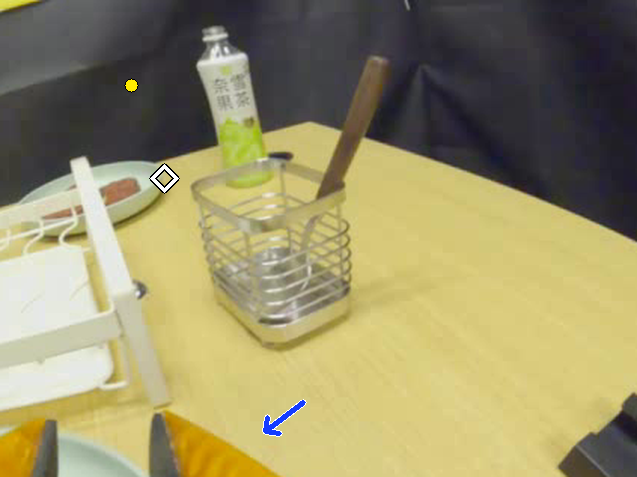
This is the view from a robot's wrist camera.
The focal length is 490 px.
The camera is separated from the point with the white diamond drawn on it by seventy centimetres.
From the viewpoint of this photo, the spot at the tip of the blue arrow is twenty-five centimetres away.
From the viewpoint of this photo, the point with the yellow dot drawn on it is seventy-six centimetres away.
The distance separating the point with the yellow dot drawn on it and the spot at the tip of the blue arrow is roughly seventy-two centimetres.
